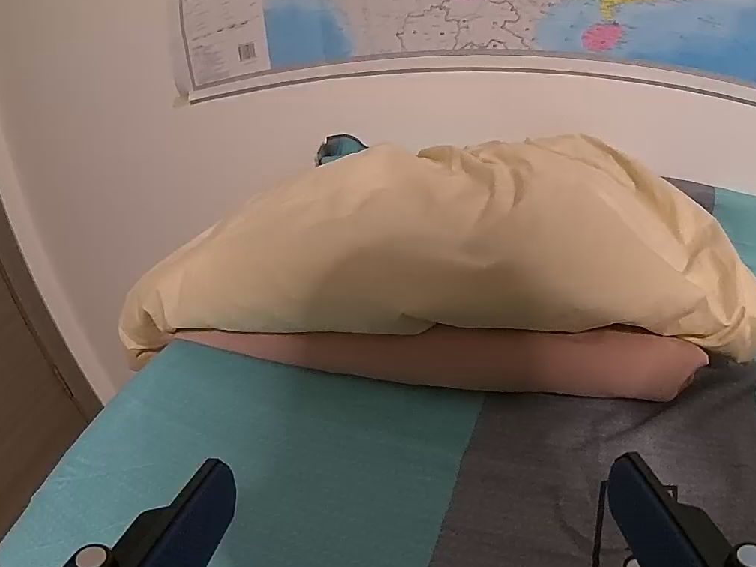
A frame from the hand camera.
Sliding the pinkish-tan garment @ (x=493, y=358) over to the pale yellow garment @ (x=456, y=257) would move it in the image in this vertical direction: up.
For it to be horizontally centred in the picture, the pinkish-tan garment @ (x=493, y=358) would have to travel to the left.
